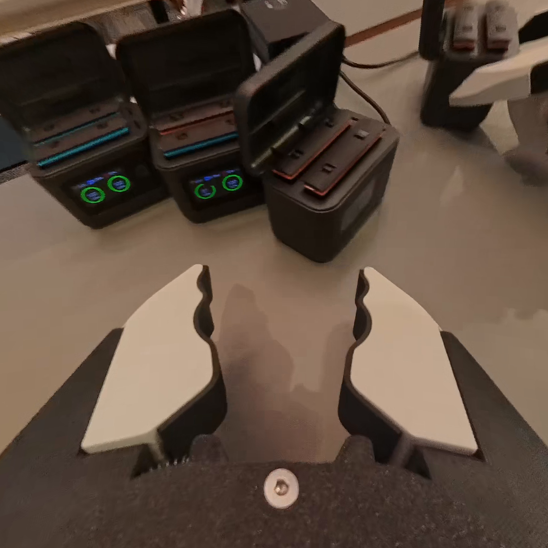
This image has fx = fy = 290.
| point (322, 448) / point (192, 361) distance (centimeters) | 9.2 |
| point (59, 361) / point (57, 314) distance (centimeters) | 3.2 |
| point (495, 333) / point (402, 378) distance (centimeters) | 11.4 |
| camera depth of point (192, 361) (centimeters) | 7.7 |
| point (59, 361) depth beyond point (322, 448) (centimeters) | 4.0 |
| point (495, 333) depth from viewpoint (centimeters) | 14.7 |
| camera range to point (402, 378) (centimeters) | 7.1 |
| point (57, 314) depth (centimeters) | 18.8 |
